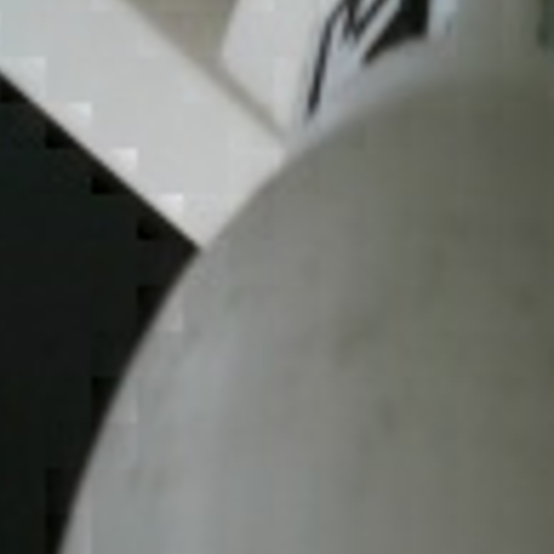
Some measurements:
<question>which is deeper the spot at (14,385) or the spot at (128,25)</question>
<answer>spot at (14,385)</answer>
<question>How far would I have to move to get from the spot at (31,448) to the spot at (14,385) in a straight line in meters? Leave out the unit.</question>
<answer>0.012</answer>
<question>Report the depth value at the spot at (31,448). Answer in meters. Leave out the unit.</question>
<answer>0.243</answer>
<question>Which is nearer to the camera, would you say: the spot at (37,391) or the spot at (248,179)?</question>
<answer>spot at (248,179)</answer>
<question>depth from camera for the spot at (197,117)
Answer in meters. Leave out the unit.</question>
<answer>0.163</answer>
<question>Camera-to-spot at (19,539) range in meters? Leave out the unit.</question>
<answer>0.255</answer>
